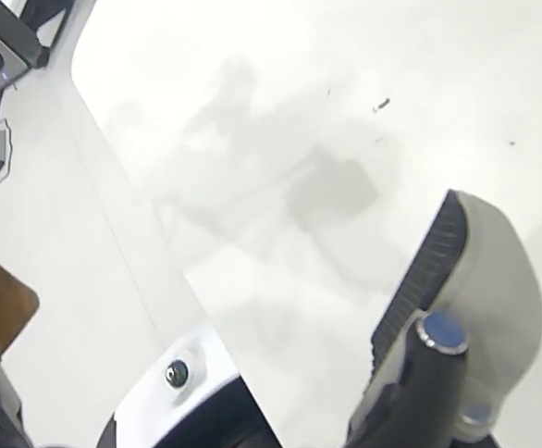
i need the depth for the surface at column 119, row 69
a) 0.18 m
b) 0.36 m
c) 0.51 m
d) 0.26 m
c
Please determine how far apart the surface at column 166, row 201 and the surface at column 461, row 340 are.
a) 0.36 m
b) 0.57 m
a
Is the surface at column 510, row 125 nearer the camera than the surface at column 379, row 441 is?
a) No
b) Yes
a
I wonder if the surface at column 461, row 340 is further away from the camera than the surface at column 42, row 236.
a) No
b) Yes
a
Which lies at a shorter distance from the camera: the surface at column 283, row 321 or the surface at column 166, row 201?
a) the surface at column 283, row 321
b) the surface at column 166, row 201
a
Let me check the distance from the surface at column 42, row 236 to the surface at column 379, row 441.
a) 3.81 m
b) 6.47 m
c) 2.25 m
c
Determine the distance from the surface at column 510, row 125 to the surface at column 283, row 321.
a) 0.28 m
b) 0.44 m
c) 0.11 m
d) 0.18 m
d
